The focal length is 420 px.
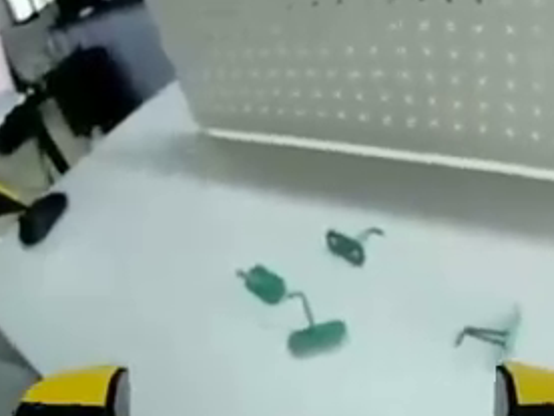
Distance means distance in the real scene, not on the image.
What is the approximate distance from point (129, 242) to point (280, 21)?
299 mm

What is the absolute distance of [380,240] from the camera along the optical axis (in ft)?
1.225

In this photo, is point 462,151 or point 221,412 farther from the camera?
point 462,151

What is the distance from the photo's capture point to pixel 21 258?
52.1cm

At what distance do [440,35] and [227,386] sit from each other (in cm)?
33.8

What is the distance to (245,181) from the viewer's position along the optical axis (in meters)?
0.499

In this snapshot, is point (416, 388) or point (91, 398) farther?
point (416, 388)

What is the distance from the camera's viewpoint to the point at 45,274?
479 millimetres

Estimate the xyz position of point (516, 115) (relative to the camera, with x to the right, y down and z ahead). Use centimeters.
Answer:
(21.6, -8.1, 33.5)

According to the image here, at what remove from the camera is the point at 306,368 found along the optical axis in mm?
303

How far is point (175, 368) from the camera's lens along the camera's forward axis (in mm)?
334

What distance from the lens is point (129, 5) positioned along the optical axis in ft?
7.477

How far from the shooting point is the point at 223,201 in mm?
483

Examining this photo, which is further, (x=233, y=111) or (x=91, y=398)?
(x=233, y=111)

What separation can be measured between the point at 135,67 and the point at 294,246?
8.152ft

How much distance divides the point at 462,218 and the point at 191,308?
26.0cm

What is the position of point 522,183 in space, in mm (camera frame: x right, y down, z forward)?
(237, -20, 364)

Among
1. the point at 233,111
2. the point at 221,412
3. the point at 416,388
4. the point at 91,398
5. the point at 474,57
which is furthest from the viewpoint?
the point at 233,111

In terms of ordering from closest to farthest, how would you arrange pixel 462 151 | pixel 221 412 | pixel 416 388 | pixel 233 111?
pixel 416 388
pixel 221 412
pixel 462 151
pixel 233 111

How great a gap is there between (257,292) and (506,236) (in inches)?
8.73

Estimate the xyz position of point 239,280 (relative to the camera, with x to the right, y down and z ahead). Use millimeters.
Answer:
(-35, 67, 389)

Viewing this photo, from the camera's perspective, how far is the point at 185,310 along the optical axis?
37.9 centimetres

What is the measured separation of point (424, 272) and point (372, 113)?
180 mm
